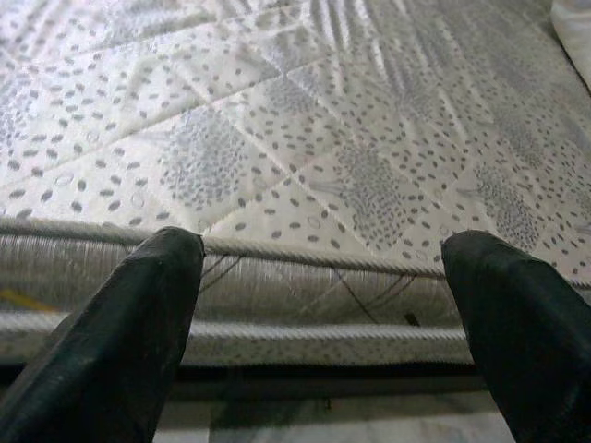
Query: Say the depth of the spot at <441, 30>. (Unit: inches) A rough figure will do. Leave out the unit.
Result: 23
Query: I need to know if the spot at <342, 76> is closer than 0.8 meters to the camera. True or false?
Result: True
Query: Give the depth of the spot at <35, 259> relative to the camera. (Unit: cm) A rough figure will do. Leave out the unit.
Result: 22
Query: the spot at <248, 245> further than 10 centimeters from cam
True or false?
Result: True
